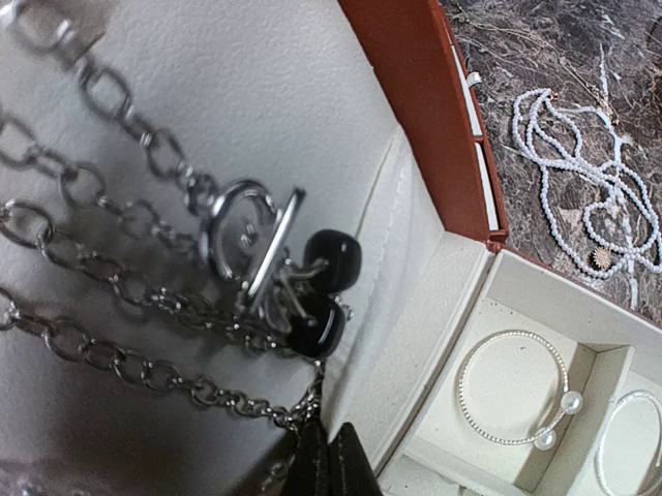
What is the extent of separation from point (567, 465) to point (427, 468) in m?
0.065

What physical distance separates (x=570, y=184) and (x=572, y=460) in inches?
6.18

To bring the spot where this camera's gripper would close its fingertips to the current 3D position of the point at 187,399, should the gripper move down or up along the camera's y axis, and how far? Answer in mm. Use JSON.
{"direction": "up", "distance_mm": 25}

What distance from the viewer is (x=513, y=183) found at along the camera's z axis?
0.191 m

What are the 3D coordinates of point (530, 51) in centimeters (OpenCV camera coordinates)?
(17.2, -16.4, 22.6)

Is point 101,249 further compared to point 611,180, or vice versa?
point 611,180

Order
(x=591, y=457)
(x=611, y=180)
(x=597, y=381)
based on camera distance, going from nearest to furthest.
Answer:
1. (x=591, y=457)
2. (x=597, y=381)
3. (x=611, y=180)

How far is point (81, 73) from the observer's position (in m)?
0.039

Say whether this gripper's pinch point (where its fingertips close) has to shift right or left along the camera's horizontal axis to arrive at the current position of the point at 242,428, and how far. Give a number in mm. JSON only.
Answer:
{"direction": "left", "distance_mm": 20}

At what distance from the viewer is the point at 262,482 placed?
3.07 inches

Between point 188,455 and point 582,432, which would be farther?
point 582,432

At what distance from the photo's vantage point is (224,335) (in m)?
0.066

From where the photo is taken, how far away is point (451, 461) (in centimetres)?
13.0

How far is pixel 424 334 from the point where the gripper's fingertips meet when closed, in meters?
0.046

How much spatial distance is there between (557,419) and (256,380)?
0.146 m

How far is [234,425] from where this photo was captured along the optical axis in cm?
6.9

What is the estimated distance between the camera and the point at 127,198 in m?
0.050

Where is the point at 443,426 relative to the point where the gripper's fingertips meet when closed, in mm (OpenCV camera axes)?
(52, 26, 48)

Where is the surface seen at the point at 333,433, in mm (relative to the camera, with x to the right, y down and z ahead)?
(3, 45, 79)

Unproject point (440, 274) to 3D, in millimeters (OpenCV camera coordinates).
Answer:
(41, 9, 120)

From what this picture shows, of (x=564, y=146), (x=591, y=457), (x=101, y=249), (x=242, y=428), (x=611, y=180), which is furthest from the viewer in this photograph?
(x=564, y=146)

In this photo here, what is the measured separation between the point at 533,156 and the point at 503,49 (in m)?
0.119

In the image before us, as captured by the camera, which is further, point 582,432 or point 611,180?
point 611,180

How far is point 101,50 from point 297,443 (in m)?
0.101

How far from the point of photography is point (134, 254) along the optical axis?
0.170ft

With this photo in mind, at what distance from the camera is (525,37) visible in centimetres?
23.3

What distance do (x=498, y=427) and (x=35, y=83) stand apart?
0.620 ft
